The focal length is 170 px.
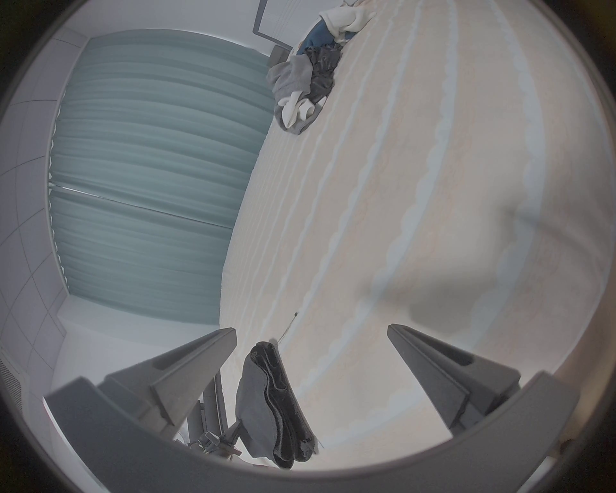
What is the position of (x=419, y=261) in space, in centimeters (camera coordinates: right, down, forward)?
(8.0, 1.1, 10.6)

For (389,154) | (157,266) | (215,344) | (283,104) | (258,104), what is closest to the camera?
(215,344)

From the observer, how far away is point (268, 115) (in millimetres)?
1249

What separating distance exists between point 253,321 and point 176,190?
5.116ft

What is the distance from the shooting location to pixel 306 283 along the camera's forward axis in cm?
22.5

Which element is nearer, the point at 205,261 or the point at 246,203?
the point at 246,203

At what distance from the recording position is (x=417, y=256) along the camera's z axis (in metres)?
0.108

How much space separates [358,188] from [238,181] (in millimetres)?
1569

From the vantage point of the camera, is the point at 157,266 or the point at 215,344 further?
the point at 157,266

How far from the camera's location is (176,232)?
4.681ft

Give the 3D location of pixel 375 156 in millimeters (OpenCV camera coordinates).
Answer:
(73, -97, 159)

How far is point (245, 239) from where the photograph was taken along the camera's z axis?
685mm

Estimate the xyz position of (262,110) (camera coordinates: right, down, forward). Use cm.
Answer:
(-40.7, -122.2, 120.6)

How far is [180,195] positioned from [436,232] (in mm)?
1816

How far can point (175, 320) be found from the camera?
1.876m

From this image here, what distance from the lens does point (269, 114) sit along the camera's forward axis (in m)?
1.248

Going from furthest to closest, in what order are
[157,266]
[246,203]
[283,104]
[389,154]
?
[157,266] → [246,203] → [283,104] → [389,154]

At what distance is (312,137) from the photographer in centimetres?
31.5

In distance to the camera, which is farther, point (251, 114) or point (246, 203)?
point (251, 114)

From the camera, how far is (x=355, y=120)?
0.200m

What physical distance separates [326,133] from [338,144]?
68mm

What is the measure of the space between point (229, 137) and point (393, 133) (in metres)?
1.582

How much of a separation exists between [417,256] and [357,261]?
0.059 m
